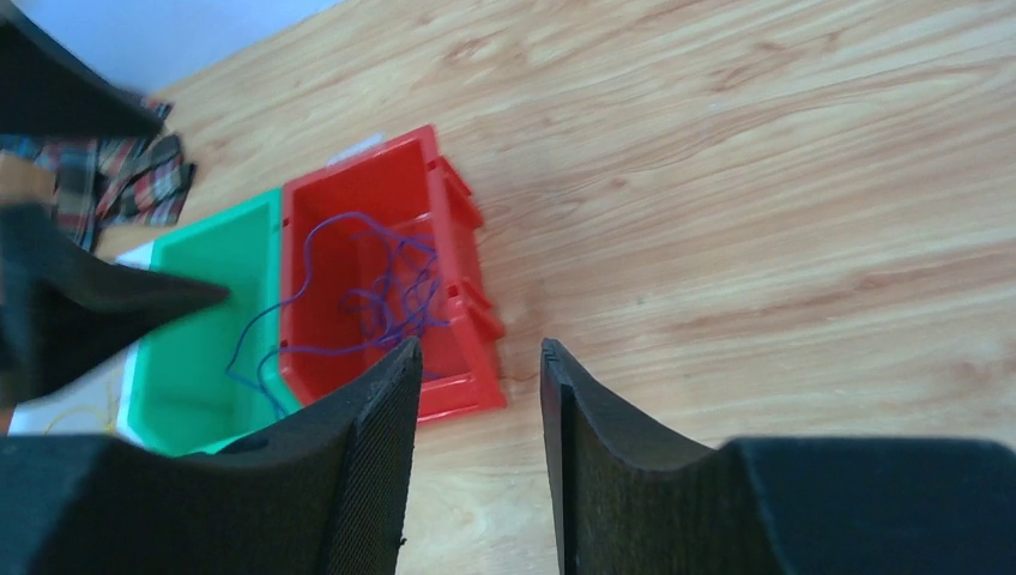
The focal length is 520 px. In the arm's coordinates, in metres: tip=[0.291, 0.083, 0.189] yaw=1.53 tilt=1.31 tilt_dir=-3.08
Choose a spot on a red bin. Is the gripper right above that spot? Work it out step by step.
Red bin: at (397, 185)
Where the gripper would land: (601, 435)
Gap right in the image ≈ -0.124 m
Gap up in the image ≈ 0.173 m
Image right, in the arm's axes = (cos(yaw), sin(yaw)) = (cos(1.53), sin(1.53)) = (0.041, 0.999)
Image up, in the arm's axes = (-sin(yaw), cos(yaw)) = (-0.999, 0.041)
Move = gap right * image right + gap up * image up = -0.124 * (0.041, 0.999) + 0.173 * (-0.999, 0.041) = (-0.178, -0.117) m
Goal = tip + move = (0.291, 0.083) + (-0.178, -0.117) = (0.113, -0.034) m
Length of the move = sqrt((-0.178)^2 + (-0.117)^2) = 0.213 m
Lined up (within 0.02 m)? 0.213 >= 0.02, so no
